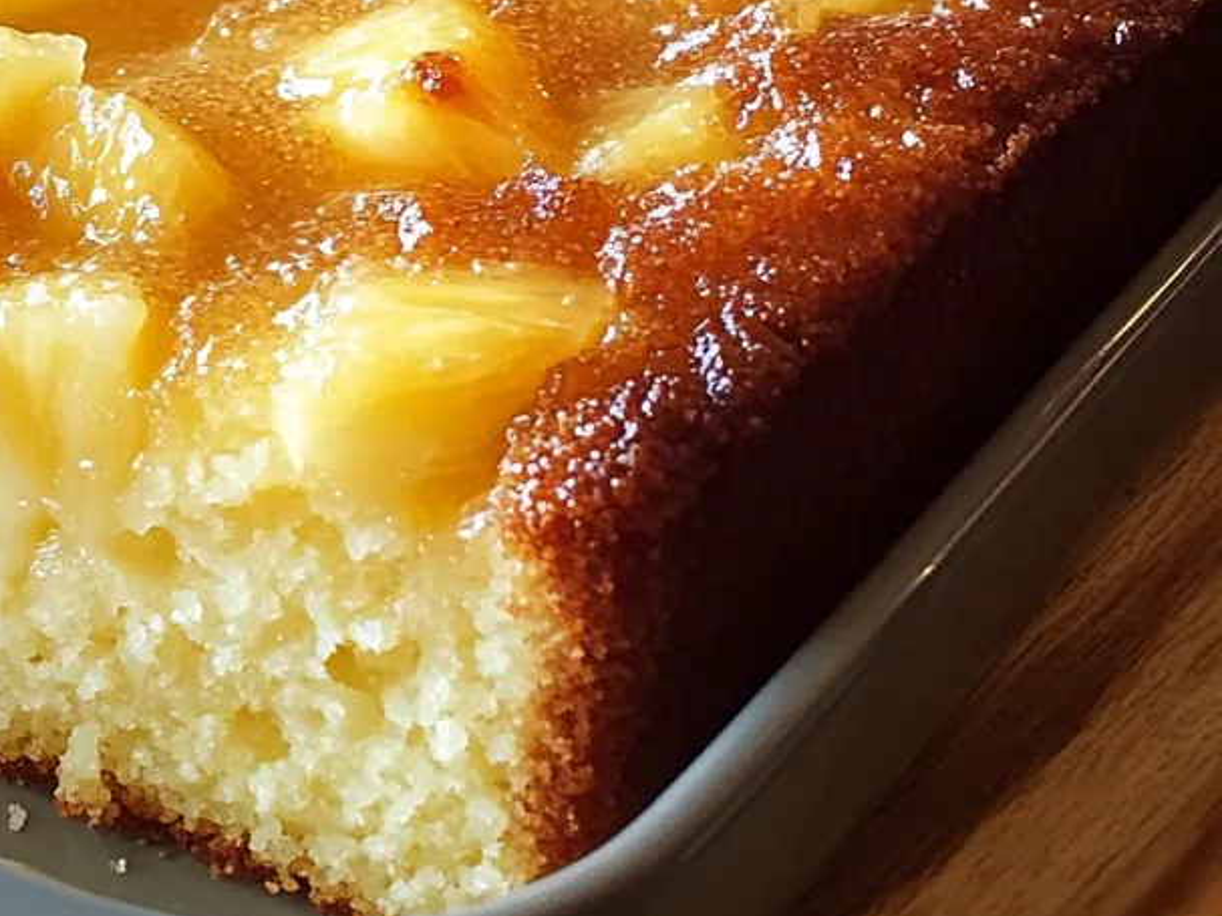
the depth at point (1182, 482)? Answer: About 15.9 in
I'm wondering how far point (1182, 482) is from point (383, 367). Answer: About 3.6 in
What's the distance from my viewpoint to the pineapple chunk @ (421, 381)? Answer: About 13.8 in
distance the pineapple chunk @ (421, 381) and point (158, 389) Answer: About 0.9 in
